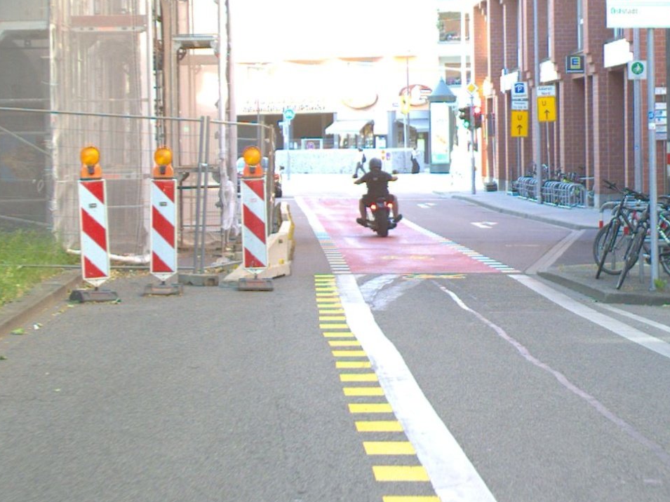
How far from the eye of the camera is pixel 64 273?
27271 mm

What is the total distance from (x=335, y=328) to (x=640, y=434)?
8.30 m

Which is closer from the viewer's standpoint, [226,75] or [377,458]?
[377,458]

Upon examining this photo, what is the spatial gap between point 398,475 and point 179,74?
2867 centimetres

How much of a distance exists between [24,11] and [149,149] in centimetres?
630

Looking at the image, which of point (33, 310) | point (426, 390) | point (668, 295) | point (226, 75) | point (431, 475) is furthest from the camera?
point (226, 75)

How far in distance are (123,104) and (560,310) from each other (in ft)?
30.6

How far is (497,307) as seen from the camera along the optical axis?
2461 cm

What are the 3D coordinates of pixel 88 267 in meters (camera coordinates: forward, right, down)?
(29.94, -3.07, 0.20)

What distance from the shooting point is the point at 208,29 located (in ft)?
135

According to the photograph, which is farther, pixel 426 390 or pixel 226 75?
pixel 226 75

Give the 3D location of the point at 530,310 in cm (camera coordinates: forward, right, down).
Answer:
(2412, 196, 59)

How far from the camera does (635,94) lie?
63891 millimetres

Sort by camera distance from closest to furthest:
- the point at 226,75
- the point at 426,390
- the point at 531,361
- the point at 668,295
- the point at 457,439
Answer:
the point at 457,439 → the point at 426,390 → the point at 531,361 → the point at 668,295 → the point at 226,75

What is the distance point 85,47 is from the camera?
1224 inches

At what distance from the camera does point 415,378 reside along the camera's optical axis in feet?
54.3

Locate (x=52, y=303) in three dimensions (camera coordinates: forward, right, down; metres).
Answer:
(22.91, -2.68, 0.49)

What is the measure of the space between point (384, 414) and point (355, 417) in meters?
0.26

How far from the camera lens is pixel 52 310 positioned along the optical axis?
74.5 feet

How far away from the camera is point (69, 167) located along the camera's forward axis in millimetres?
37591

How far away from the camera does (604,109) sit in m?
71.3

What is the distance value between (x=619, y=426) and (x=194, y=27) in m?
23.8

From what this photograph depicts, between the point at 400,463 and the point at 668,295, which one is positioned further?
the point at 668,295
